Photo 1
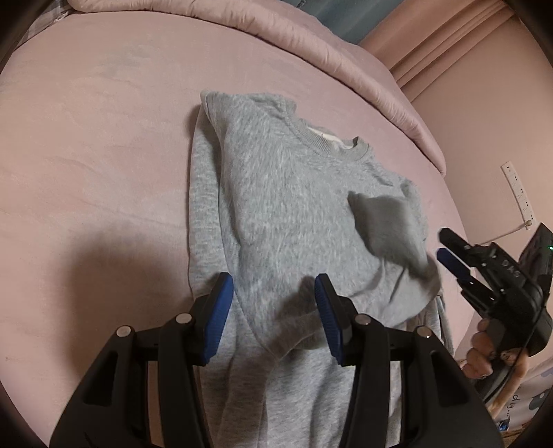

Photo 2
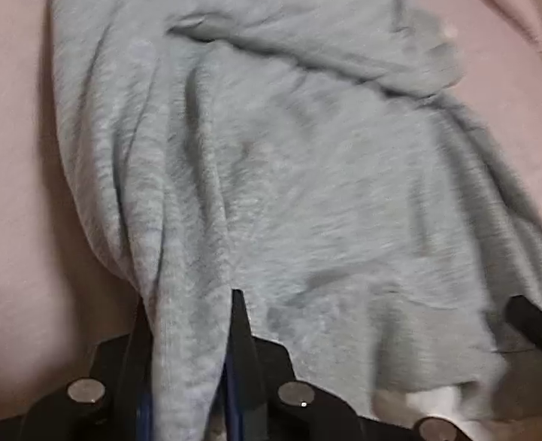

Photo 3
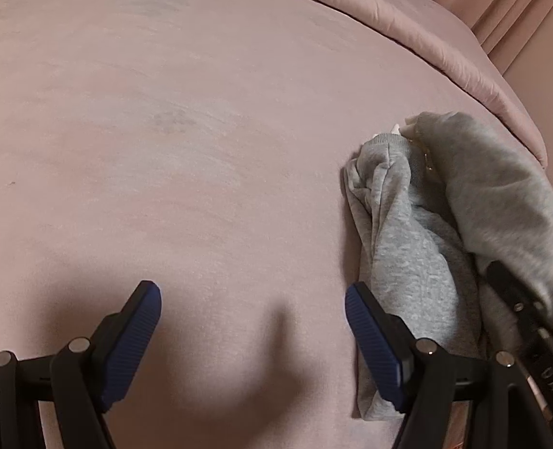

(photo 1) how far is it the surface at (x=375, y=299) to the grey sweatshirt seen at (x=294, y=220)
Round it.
approximately 10 centimetres
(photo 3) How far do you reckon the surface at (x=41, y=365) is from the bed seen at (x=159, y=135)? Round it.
approximately 17 centimetres
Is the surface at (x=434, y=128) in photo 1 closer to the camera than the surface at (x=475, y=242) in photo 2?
nope
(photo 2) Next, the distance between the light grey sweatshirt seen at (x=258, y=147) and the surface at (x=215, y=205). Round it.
approximately 6 centimetres
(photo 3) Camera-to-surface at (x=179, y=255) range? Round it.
approximately 16 centimetres
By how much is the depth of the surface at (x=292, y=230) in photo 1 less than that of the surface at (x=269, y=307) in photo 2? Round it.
3 centimetres
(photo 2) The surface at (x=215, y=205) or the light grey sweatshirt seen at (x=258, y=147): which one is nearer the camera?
the surface at (x=215, y=205)
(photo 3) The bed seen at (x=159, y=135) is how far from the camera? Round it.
approximately 19 centimetres
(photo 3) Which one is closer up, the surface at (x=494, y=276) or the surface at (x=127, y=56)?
the surface at (x=494, y=276)
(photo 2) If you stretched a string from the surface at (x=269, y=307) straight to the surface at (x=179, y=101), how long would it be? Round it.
approximately 9 centimetres
